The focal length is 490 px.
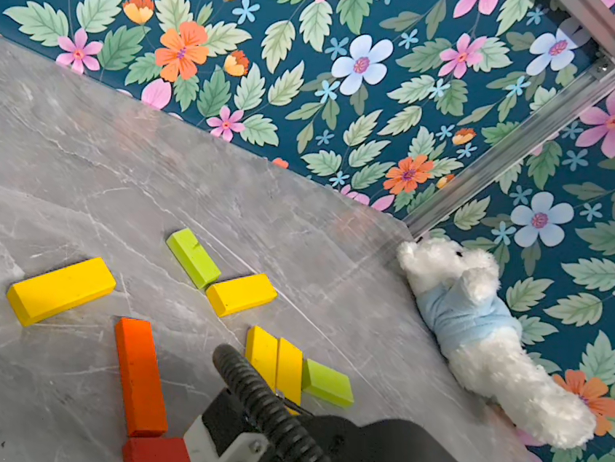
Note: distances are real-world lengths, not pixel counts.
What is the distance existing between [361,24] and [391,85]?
0.398ft

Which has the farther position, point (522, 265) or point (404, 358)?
point (522, 265)

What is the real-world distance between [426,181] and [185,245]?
602 millimetres

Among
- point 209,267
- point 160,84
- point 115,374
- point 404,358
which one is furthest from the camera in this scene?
point 404,358

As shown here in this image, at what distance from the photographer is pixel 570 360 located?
35.01 inches

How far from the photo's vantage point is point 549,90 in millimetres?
924

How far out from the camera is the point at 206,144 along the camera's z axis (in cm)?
68.0

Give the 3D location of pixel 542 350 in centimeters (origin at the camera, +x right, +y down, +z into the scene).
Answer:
(35.6, 18.0, 92.1)

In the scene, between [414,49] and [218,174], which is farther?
[414,49]

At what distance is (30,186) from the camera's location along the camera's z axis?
40.7 cm

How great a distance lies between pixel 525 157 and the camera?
971mm

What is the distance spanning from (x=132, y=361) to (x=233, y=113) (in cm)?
45.2

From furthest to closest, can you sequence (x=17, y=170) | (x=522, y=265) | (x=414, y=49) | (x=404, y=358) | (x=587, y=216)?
(x=522, y=265) → (x=587, y=216) → (x=414, y=49) → (x=404, y=358) → (x=17, y=170)

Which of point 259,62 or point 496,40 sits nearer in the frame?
point 259,62

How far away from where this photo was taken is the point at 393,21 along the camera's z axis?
2.388 feet

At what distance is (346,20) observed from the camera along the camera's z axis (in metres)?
0.70

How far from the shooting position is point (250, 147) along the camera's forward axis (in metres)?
0.79

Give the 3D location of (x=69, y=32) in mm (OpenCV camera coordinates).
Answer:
(-295, -234, 553)

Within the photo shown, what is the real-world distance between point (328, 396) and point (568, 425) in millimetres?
319

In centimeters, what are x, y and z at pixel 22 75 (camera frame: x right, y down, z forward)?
(-31.9, -16.5, 48.7)

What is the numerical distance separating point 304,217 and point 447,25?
0.32 m

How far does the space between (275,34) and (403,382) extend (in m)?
0.46

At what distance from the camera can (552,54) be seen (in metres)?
0.87
